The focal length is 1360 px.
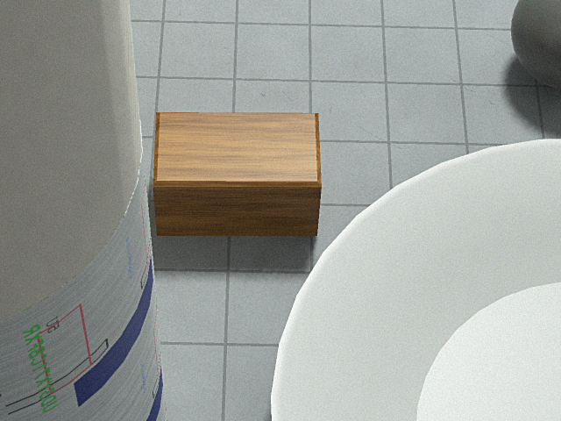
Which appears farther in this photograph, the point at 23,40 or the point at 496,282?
the point at 496,282

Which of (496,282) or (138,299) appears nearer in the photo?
(138,299)

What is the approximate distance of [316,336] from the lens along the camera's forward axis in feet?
1.327

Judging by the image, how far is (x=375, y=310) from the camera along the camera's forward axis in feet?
1.370

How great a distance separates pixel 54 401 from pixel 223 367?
0.464ft

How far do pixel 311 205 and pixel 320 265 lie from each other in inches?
1.02

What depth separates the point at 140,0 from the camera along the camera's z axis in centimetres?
50.8

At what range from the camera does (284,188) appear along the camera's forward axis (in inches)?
16.75

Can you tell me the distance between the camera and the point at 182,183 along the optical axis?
424 mm

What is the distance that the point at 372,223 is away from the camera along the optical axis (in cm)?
42.6

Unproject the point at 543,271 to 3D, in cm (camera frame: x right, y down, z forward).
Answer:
(8.4, 2.0, 43.7)

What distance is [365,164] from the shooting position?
46.7 centimetres

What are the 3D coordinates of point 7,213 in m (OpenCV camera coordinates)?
(-0.045, 0.001, 0.226)

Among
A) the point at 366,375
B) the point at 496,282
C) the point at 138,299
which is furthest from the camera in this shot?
the point at 496,282

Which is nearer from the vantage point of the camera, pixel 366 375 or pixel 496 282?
pixel 366 375

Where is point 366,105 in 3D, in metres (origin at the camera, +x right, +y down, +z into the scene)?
(0.031, -0.037, 0.482)

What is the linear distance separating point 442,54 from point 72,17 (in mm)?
304

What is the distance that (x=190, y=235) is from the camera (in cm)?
44.6

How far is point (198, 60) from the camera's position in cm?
49.2

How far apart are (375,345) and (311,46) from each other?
13.3 cm

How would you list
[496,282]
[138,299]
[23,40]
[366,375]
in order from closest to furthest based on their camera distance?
[23,40] < [138,299] < [366,375] < [496,282]

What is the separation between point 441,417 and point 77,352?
0.536 feet

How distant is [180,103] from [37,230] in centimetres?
24.9
